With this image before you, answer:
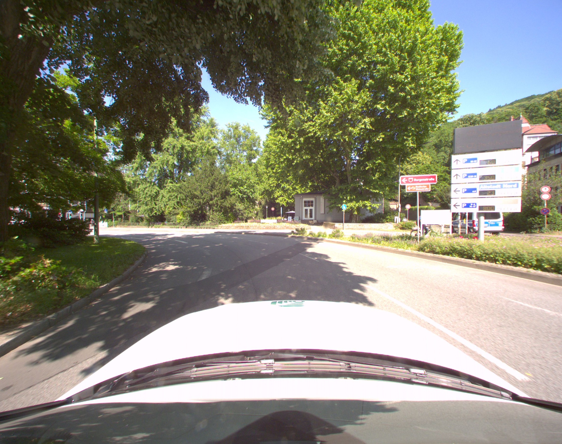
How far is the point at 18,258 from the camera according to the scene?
11.5ft

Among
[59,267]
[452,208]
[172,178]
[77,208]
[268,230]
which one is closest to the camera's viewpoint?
[59,267]

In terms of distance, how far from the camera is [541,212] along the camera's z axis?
60.7ft

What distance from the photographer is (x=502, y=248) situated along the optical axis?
6315 millimetres

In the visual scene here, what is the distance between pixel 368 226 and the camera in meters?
24.4

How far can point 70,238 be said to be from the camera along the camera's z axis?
41.6ft

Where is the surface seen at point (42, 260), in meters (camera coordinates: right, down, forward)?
(-4.41, 0.71, 3.82)

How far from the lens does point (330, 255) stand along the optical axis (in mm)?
8834

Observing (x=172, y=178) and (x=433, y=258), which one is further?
(x=172, y=178)

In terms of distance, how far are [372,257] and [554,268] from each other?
444 centimetres

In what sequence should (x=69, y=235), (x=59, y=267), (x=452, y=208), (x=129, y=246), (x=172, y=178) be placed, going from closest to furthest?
(x=59, y=267)
(x=452, y=208)
(x=129, y=246)
(x=69, y=235)
(x=172, y=178)

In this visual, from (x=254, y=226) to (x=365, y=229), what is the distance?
46.3 feet

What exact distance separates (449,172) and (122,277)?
40.3 ft

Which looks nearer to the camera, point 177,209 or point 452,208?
point 452,208

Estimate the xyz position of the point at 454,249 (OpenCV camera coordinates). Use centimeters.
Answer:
(603, 100, 747)

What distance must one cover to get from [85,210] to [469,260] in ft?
81.4

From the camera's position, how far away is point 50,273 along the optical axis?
12.1 feet

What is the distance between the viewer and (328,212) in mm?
37056

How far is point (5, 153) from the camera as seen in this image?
3.90 m

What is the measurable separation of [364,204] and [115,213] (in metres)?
46.1

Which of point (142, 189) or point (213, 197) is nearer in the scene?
point (213, 197)

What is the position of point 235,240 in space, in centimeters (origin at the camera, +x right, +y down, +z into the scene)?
(-359, 143, 1516)

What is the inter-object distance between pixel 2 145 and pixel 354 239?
12709mm
